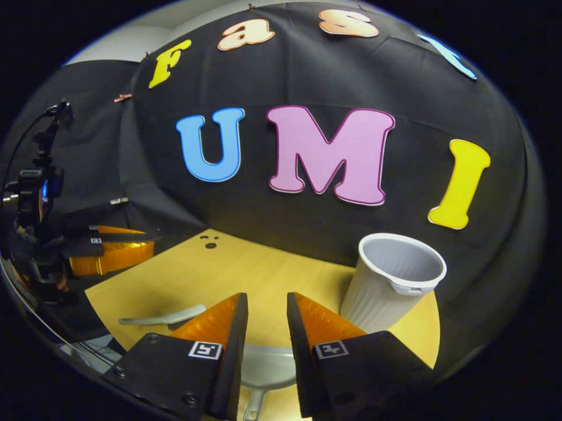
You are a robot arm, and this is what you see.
Between point x=185, y=195 and the ribbed white garbage bin at x=394, y=280, what's the distance?
approximately 90 cm
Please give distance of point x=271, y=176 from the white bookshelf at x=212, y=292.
no white bookshelf in this image
Find the yellow desktop. Give the pixel, then the depth in centimeters.
x=242, y=274, 62 cm
How far is point x=331, y=249 from me, looking through this camera?
approximately 66 cm
What's the distance to point x=152, y=126 from the camera position?
approximately 69 cm
